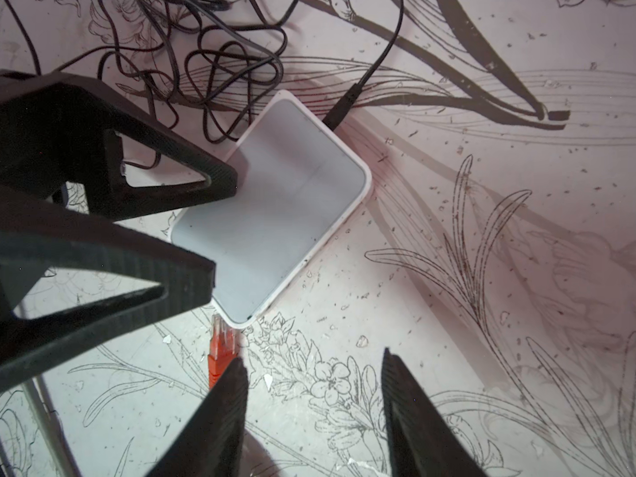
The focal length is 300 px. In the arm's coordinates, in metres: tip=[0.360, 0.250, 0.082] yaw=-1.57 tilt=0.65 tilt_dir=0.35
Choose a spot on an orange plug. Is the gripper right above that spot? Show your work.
Orange plug: pixel (220, 345)
Going straight down, the gripper lands at: (342, 322)
Offset right in the picture ≈ -0.069 m
Offset up in the picture ≈ -0.014 m
Picture right, in the arm's axes = (cos(yaw), sin(yaw)) = (cos(-1.57), sin(-1.57)) = (0.001, -1.000)
Picture up, in the arm's axes = (-sin(yaw), cos(yaw)) = (1.000, 0.001)
Move = offset right × picture right + offset up × picture up = -0.069 × (0.001, -1.000) + (-0.014) × (1.000, 0.001) = (-0.014, 0.069) m
New position = tip + move = (0.360, 0.250) + (-0.014, 0.069) = (0.346, 0.319) m
Distance to move = √((-0.014)² + 0.069²) = 0.070 m
Lined up (within 0.02 m)? 0.070 ≥ 0.02, so no
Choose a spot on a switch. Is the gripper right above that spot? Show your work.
Switch: pixel (278, 221)
Going straight down, the gripper lands at: (342, 322)
Offset right in the picture ≈ -0.031 m
Offset up in the picture ≈ 0.050 m
Picture right, in the arm's axes = (cos(yaw), sin(yaw)) = (cos(-1.57), sin(-1.57)) = (0.001, -1.000)
Picture up, in the arm's axes = (-sin(yaw), cos(yaw)) = (1.000, 0.001)
Move = offset right × picture right + offset up × picture up = -0.031 × (0.001, -1.000) + 0.050 × (1.000, 0.001) = (0.050, 0.031) m
New position = tip + move = (0.360, 0.250) + (0.050, 0.031) = (0.410, 0.281) m
Distance to move = √(0.050² + 0.031²) = 0.059 m
Lined up (within 0.02 m)? 0.059 ≥ 0.02, so no
